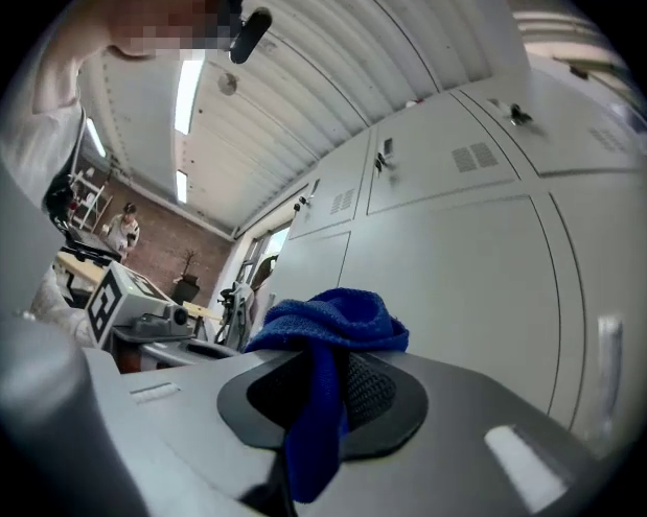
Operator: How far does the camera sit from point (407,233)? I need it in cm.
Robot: 21.8 cm
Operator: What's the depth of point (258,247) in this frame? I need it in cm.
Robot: 353.7 cm
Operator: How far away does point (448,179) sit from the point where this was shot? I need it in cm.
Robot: 19.6 cm
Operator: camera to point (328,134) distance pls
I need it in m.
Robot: 1.445 m
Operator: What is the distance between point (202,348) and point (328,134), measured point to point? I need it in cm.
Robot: 195.6 cm
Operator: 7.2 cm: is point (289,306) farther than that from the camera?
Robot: yes
